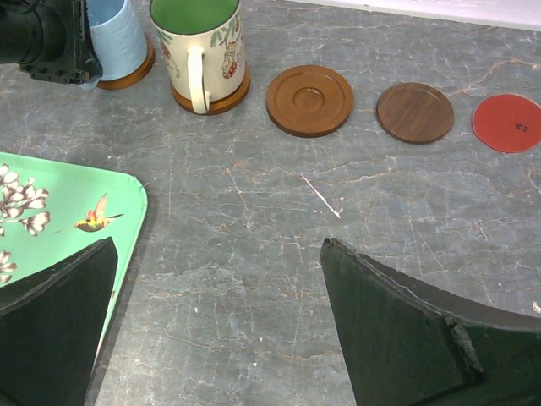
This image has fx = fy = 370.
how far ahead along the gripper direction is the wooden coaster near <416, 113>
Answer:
approximately 0.286 metres
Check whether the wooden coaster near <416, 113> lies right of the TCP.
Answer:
yes
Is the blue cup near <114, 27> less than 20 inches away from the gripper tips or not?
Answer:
yes
